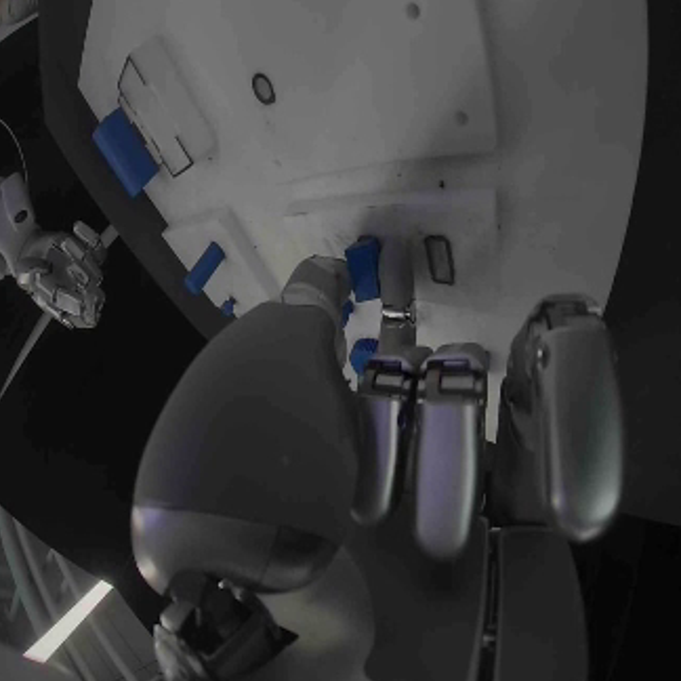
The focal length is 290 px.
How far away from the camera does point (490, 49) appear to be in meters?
0.06

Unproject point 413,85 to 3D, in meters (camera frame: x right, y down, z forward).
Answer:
(0.024, -0.065, 0.076)

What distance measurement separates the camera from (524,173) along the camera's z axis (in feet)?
0.27

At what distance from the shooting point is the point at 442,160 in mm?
98

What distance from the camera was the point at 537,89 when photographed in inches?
2.42

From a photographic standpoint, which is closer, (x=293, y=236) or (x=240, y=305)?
(x=293, y=236)

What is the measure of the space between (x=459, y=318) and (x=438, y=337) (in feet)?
0.09

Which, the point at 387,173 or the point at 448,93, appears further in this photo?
the point at 387,173

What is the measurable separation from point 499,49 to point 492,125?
20 millimetres

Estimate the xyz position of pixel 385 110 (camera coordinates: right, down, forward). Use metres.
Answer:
(0.016, -0.064, 0.087)

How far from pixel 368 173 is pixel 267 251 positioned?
11.7cm

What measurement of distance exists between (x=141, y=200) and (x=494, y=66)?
1.251ft

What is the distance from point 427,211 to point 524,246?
0.04 meters

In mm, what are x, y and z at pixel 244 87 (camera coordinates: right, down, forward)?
(-44, -92, 106)

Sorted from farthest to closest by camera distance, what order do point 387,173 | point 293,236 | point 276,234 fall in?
point 276,234 > point 293,236 > point 387,173

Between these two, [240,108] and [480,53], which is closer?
[480,53]

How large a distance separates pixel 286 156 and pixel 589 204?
0.13 meters

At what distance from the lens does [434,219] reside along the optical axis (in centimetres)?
11.0

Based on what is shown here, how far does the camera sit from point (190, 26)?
0.10 metres

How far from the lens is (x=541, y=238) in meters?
0.10

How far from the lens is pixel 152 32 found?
0.11 metres

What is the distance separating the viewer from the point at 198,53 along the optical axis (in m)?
0.11

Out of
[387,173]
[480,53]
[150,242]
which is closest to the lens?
[480,53]
